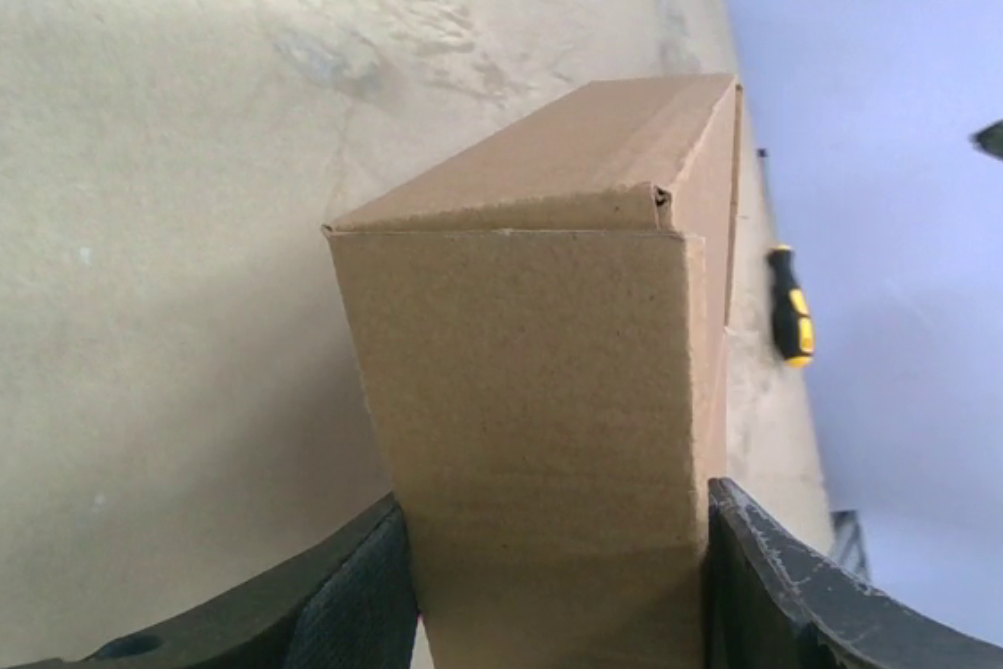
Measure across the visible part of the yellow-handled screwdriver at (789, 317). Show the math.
Actual span: about 10.4 cm
Edge pixels: (778, 247), (798, 367)
Apparent span = sqrt((798 - 778)^2 + (367 - 247)^2) = 122 px
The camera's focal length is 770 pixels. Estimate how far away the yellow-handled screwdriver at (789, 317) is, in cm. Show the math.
Distance = focal length * actual span / apparent span = 770 * 10.4 / 122 = 65.6 cm
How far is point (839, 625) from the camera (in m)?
0.080
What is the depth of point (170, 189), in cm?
19.9
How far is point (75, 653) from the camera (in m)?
0.164
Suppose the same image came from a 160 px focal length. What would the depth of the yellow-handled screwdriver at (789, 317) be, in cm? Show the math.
Distance = focal length * actual span / apparent span = 160 * 10.4 / 122 = 13.6 cm
